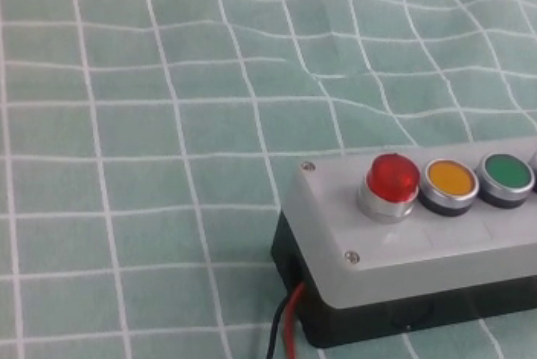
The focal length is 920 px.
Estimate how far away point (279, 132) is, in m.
0.56
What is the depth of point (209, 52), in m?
0.59
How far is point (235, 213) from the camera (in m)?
0.51
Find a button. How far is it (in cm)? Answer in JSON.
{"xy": [449, 185], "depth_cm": 44.6}
